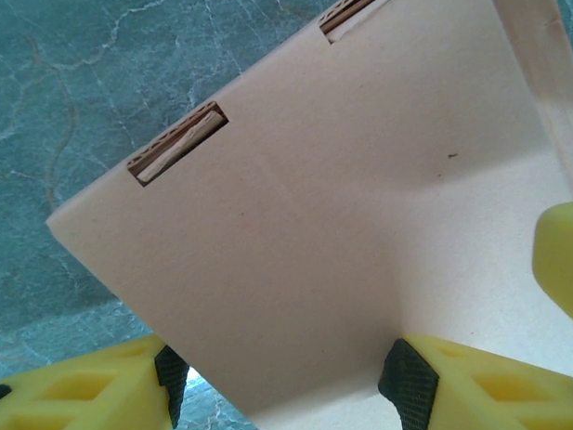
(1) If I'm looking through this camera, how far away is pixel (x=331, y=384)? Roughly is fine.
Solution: The distance from the camera to pixel (x=331, y=384) is 9 centimeters.
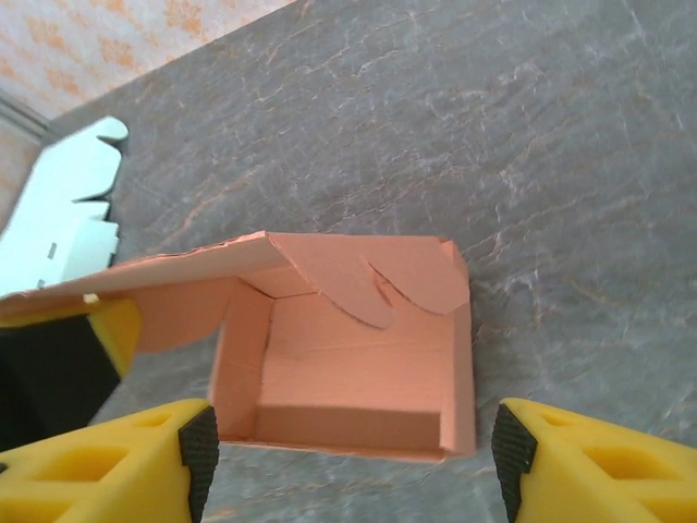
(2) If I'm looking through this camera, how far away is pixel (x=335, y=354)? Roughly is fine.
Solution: The distance from the camera to pixel (x=335, y=354) is 27 centimeters.
